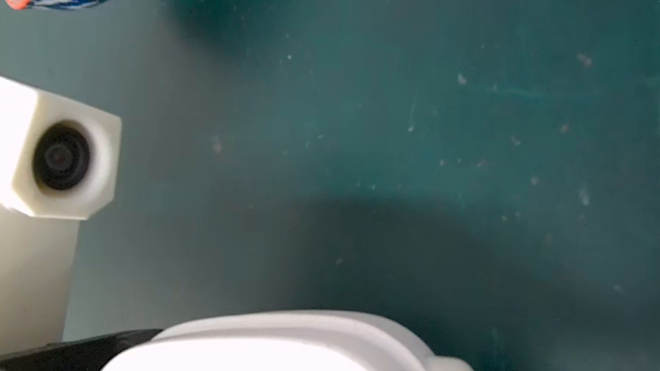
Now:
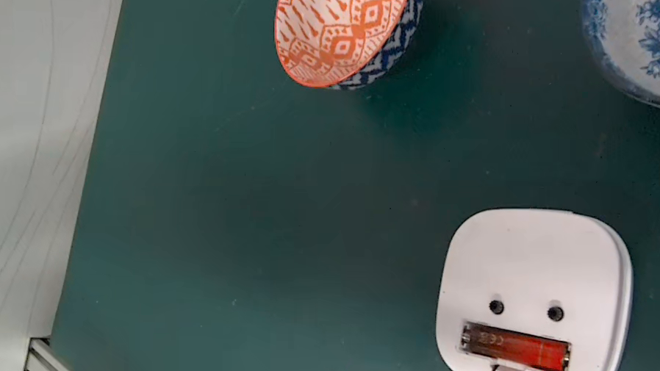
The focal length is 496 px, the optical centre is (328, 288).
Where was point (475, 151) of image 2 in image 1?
[282, 5]
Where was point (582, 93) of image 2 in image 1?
out of view
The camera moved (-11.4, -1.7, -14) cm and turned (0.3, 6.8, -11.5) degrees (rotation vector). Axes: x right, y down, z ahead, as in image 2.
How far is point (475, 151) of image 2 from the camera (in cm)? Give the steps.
Match in image 1: (282, 5)
Lens distortion: small, but non-square pixels can throw off triangulation
Depth: about 32.0 cm
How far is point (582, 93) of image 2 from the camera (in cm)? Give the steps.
Match in image 1: out of view, so can't triangulate
Depth: about 28.6 cm
